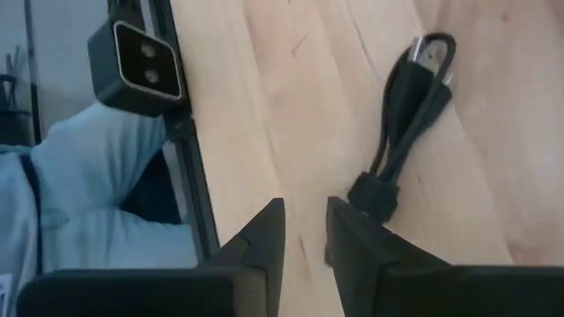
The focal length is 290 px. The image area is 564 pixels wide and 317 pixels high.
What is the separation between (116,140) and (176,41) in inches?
19.94

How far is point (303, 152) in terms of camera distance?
16.1cm

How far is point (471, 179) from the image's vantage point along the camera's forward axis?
12.8 centimetres

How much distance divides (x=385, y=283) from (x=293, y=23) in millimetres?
152

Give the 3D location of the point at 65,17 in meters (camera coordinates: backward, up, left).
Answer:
(-1.828, 0.922, 1.381)

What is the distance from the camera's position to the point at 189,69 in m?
0.199

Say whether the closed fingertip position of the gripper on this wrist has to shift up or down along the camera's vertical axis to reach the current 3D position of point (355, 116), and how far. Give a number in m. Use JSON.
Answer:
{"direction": "up", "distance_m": 0.041}

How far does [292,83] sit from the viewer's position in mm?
166

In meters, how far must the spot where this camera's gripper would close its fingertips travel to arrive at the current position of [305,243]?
0.057

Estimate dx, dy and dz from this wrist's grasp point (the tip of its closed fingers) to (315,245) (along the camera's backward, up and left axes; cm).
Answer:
(-4.7, -2.8, -0.9)

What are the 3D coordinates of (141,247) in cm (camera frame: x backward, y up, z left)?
(-57.6, -17.8, 28.0)

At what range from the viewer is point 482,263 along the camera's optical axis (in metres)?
0.124

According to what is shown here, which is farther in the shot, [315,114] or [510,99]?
[315,114]

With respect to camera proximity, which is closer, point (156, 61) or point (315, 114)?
point (315, 114)

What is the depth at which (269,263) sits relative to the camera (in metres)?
0.061

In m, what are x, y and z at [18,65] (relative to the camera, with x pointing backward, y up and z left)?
(-2.049, 0.682, 1.883)

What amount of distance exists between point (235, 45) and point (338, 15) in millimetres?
67

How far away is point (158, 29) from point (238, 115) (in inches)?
3.96

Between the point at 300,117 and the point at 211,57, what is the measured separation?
0.257 ft

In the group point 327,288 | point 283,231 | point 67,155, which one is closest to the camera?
point 283,231

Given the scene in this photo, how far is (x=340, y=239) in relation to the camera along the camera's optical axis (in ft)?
0.289

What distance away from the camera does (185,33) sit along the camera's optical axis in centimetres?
20.2

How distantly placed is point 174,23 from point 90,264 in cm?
53.9

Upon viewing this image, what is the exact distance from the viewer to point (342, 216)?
0.285ft

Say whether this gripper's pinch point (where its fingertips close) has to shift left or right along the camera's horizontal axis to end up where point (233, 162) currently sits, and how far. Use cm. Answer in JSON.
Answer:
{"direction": "left", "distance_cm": 4.0}

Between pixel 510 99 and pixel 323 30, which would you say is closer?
pixel 510 99

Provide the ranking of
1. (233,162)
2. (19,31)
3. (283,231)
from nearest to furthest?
(283,231)
(233,162)
(19,31)
